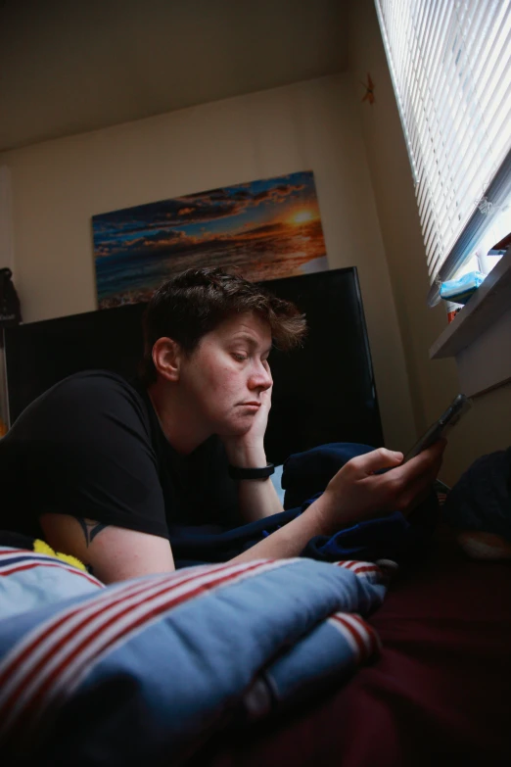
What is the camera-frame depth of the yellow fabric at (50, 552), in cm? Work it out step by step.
Edges: (32, 547), (87, 569)
Physical size across the view ≈ 7.0 cm
Size in pixels = √((87 - 32)² + (569 - 547)²) = 59 px
Focal length ≈ 490 px
Distance = focal length × physical size / size in pixels = 490 × 7.0 / 59 = 58.1 cm
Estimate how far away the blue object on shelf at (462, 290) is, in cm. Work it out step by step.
Edges: (439, 294), (485, 277)
Physical size across the view ≈ 9.5 cm
Size in pixels = √((485 - 439)² + (294 - 277)²) = 49 px
Distance = focal length × physical size / size in pixels = 490 × 9.5 / 49 = 95.0 cm
